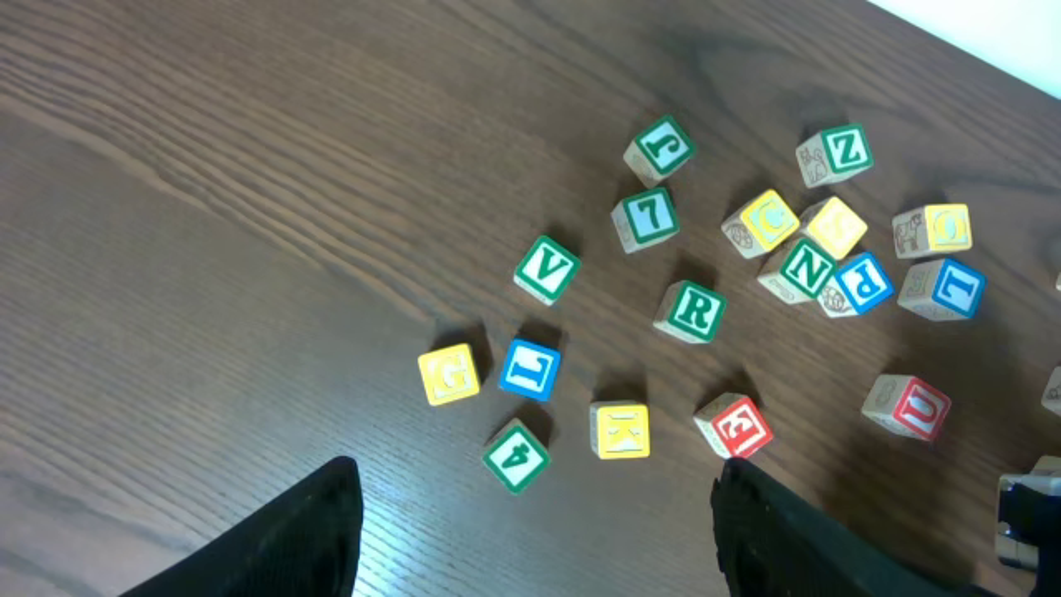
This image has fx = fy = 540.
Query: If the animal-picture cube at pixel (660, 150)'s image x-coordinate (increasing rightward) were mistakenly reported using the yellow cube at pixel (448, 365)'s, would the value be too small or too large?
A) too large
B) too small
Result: B
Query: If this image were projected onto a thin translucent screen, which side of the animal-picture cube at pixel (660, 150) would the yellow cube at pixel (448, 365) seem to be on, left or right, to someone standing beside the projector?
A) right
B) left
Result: B
